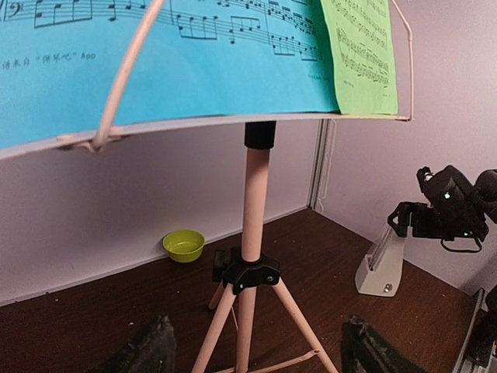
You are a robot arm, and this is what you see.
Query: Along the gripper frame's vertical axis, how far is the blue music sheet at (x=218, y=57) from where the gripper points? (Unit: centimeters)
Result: 9.7 centimeters up
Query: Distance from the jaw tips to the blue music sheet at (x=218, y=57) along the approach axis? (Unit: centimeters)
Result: 4.1 centimeters
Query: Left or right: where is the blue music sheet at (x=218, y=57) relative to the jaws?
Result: left
